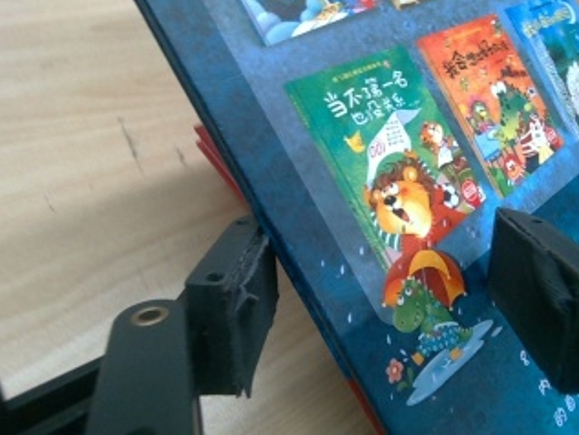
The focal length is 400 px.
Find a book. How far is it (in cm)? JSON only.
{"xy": [505, 116], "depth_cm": 11.8}
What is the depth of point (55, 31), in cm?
24.1
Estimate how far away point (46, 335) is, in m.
0.157
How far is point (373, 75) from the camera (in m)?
0.097
